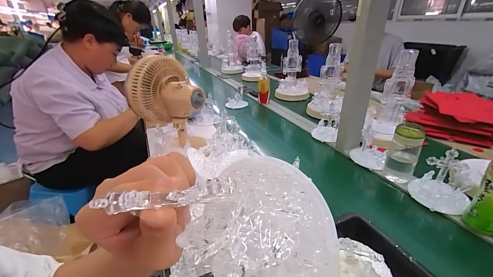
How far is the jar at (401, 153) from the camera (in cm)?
66.0
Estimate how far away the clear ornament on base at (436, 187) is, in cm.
57.9
